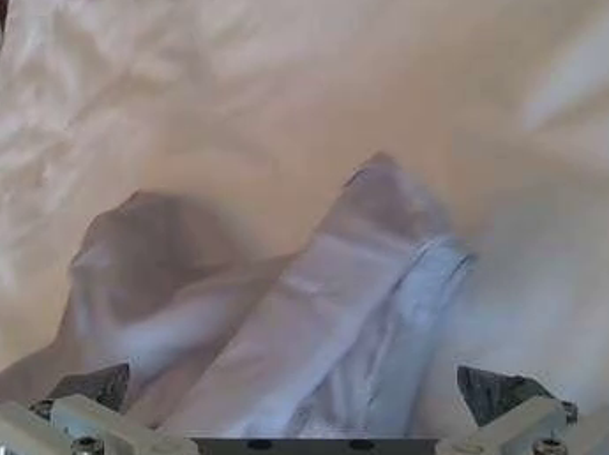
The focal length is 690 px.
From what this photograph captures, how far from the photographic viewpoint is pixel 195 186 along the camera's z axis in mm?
432

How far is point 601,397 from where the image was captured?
8.25 inches

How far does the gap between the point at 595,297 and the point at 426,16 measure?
175mm

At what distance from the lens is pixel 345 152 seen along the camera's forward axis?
1.148 ft

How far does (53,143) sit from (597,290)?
0.56m

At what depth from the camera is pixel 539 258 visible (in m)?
0.24

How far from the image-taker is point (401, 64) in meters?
0.34

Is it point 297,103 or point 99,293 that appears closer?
point 99,293

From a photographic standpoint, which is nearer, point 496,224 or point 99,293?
point 496,224

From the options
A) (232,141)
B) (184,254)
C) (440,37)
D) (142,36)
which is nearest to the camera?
(440,37)

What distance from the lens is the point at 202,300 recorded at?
31.7 centimetres

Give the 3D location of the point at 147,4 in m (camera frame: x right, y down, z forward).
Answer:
(-0.146, -0.208, 0.633)

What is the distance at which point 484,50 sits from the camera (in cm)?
30.4

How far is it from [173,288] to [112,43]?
0.40 metres

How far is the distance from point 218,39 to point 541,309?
0.34 meters

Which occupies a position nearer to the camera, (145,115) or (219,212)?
(219,212)

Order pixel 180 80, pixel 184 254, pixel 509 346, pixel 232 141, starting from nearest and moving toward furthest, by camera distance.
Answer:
pixel 509 346, pixel 184 254, pixel 232 141, pixel 180 80

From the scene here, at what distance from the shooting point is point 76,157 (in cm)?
58.2

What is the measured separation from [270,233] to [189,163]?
0.11 metres

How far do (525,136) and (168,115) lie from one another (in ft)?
0.96

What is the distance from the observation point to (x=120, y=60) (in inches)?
24.16

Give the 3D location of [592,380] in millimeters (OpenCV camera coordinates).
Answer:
(86, 46, 213)

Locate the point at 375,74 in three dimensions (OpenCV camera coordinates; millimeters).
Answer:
(36, -78, 355)
